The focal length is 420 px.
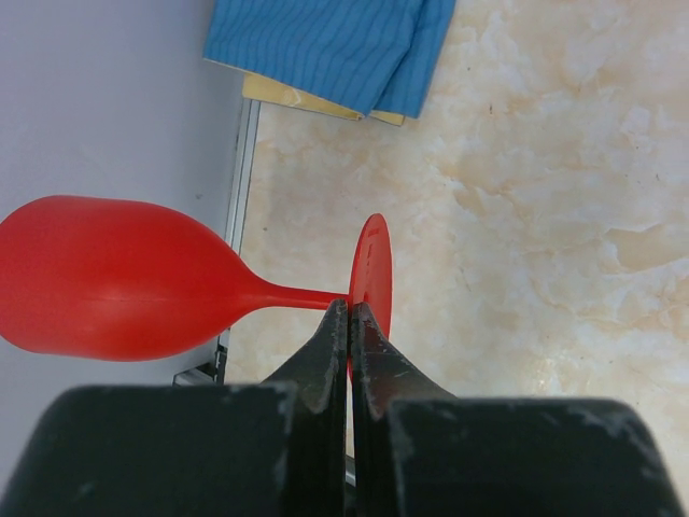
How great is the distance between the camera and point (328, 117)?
1.184 ft

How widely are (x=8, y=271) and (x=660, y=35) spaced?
1.193 feet

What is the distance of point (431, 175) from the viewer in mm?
324

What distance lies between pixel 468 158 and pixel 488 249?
0.223ft

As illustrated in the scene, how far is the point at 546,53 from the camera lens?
27.8 cm

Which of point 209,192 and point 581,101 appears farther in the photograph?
point 209,192

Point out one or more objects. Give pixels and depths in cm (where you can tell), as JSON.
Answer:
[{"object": "red wine glass", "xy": [108, 280]}, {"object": "cloth", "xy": [323, 49], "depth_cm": 31.9}]

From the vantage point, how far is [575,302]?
285 millimetres

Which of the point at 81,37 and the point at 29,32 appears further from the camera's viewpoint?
the point at 81,37

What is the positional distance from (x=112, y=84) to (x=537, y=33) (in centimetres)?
32.2

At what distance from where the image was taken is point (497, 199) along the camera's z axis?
11.90 inches

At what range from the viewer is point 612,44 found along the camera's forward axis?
0.854 feet

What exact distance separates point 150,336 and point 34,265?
0.182 feet

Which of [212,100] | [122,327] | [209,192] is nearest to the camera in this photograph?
[122,327]

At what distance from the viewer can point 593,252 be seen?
277mm

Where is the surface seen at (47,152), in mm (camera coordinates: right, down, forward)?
(-225, -79, 310)

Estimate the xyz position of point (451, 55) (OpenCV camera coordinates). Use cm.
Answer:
(7.5, -15.0, 30.7)

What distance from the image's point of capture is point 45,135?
30.5cm
